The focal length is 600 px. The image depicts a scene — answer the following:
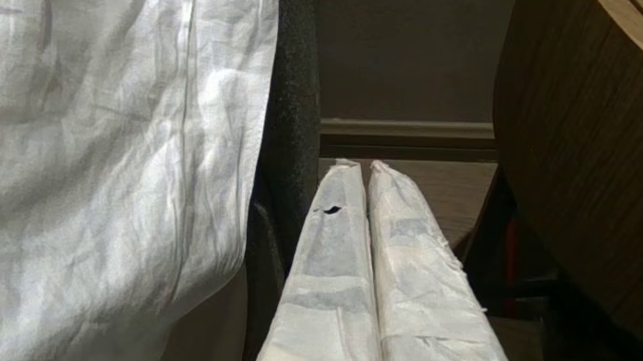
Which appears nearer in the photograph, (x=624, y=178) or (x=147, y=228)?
(x=147, y=228)

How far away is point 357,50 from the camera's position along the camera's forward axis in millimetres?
804

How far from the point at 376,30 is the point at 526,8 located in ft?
1.506

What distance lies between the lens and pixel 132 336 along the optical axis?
20.1 cm

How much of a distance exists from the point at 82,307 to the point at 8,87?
0.224 ft

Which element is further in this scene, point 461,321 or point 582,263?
point 582,263

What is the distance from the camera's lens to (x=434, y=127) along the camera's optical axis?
37.20 inches

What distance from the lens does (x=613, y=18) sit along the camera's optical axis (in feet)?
0.800

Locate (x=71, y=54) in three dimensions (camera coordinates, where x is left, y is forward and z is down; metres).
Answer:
(0.083, 0.200, -0.042)

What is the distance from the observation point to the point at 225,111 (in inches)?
9.84

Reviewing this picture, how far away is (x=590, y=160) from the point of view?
28.6 cm

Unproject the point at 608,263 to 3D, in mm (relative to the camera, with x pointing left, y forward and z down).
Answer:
(-144, 303, 42)

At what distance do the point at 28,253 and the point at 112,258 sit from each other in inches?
1.05

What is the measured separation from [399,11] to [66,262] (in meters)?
0.632

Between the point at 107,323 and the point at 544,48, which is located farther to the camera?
the point at 544,48

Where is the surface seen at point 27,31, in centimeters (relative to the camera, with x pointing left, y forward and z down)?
(8.9, 18.3, -4.5)

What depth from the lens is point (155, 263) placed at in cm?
20.2

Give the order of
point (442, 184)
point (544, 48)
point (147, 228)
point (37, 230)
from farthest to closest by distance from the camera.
point (442, 184)
point (544, 48)
point (147, 228)
point (37, 230)

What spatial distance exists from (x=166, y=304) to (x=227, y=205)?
4.8cm

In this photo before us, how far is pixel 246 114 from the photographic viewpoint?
0.835 feet

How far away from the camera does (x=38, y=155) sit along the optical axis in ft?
0.594

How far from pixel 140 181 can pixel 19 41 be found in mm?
59

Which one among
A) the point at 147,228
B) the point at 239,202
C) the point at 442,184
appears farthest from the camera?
the point at 442,184
